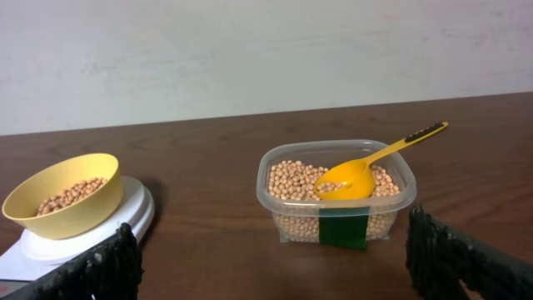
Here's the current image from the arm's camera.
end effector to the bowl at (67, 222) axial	0.15 m
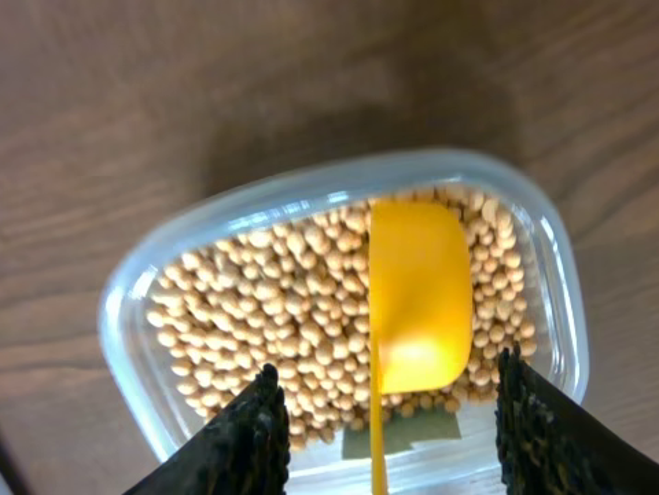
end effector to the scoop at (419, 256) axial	0.05 m
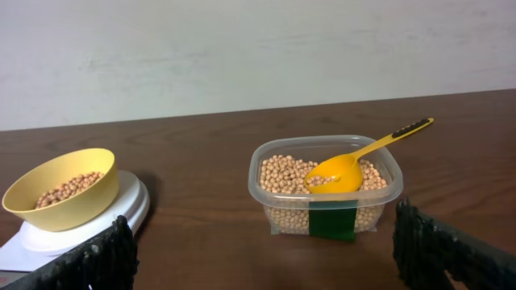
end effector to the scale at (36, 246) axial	0.14 m
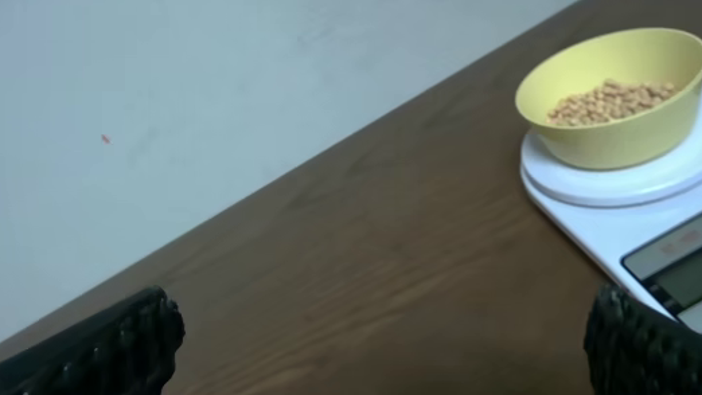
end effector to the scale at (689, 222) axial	0.14 m
